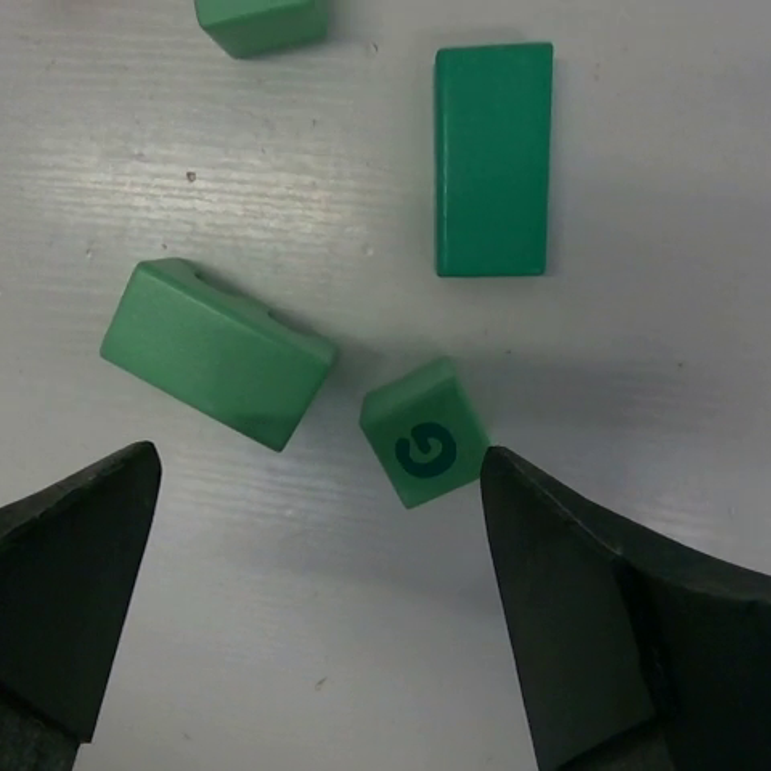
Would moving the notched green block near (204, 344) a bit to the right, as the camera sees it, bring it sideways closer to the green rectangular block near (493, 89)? Yes
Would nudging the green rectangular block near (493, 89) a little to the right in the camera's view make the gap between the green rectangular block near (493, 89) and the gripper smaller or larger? Larger
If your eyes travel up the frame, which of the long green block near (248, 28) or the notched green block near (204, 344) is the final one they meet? The long green block
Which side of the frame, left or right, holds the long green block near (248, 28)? Left
